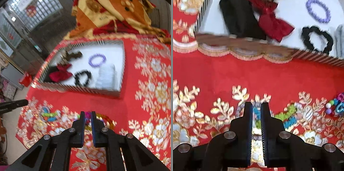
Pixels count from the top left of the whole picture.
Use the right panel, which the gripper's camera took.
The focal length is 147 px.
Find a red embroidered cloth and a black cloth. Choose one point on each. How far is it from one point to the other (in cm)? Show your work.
Red embroidered cloth: pixel (209, 78), depth ≈ 20.5 cm
Black cloth: pixel (240, 16), depth ≈ 19.1 cm
Difference in the image plane ≈ 9.7 cm
Depth difference = 20.5 - 19.1 = 1.4 cm
Distance = √(difference in the image plane² + depth difference²) = √(9.7² + 1.4²) = 9.8 cm
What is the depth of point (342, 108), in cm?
21.8
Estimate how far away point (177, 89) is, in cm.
19.0
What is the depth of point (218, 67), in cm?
21.2
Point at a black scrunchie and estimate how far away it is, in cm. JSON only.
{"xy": [316, 39], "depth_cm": 26.4}
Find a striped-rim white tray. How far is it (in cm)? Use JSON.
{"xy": [325, 57], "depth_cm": 22.2}
